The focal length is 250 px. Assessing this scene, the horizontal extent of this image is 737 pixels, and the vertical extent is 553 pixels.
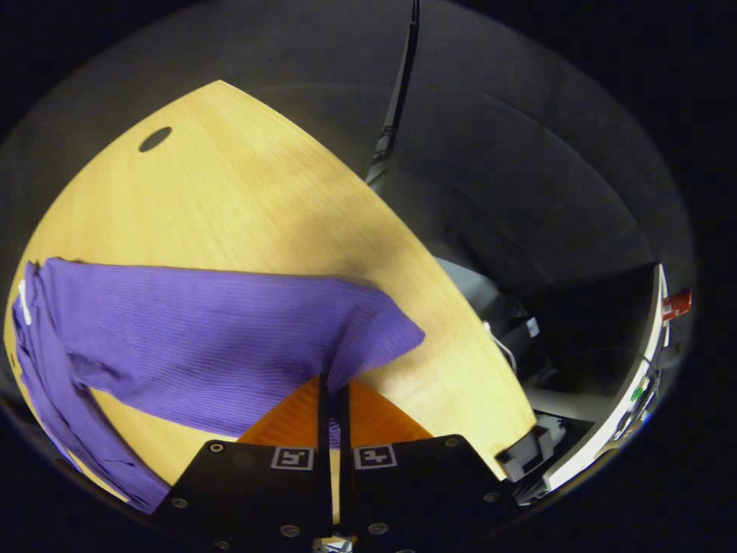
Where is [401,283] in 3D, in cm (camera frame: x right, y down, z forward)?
(2.1, 0.5, 16.0)

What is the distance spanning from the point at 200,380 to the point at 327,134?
2.051ft

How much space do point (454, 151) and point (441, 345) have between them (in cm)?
57.5

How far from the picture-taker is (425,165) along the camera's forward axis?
24.82 inches

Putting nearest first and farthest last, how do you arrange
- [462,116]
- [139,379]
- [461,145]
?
[139,379] → [462,116] → [461,145]

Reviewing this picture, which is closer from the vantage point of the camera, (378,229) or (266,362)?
(266,362)

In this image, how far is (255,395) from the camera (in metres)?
0.124

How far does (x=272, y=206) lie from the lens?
16.7cm

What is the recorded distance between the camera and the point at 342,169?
0.182 metres

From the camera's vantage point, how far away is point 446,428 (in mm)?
136

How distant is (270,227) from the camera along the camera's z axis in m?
0.163

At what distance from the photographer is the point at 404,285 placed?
160mm

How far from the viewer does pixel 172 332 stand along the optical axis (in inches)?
5.11

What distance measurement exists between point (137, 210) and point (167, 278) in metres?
0.109

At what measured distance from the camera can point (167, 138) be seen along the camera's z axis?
0.180m

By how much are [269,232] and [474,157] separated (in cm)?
55.4

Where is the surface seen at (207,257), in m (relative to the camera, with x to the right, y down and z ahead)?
(-0.115, -0.017, 0.151)

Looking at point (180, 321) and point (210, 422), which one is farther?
point (180, 321)

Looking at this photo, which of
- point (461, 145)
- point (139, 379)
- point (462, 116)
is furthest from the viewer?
point (461, 145)

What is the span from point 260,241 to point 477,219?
68.3 cm

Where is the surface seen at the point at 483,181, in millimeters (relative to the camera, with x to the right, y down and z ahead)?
(304, -271, 543)

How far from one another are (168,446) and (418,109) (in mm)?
763

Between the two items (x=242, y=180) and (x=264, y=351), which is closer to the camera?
(x=264, y=351)
